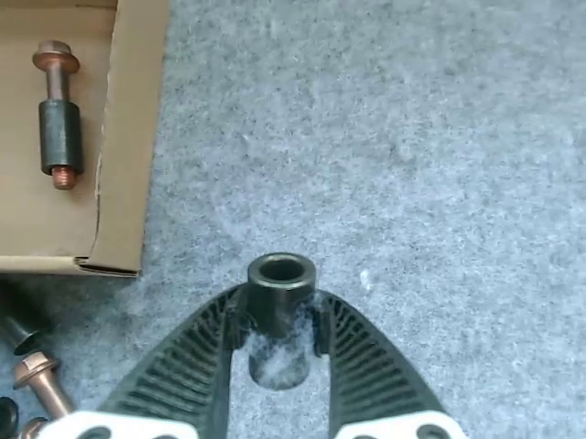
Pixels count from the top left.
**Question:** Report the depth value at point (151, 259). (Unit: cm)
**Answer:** 20.5 cm

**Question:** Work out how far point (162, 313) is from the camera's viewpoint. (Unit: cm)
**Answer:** 20.0 cm

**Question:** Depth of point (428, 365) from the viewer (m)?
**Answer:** 0.191 m

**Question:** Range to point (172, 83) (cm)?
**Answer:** 22.3 cm

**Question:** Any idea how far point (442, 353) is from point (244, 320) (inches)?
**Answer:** 4.6 in

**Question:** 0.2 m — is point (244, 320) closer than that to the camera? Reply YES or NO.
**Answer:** YES

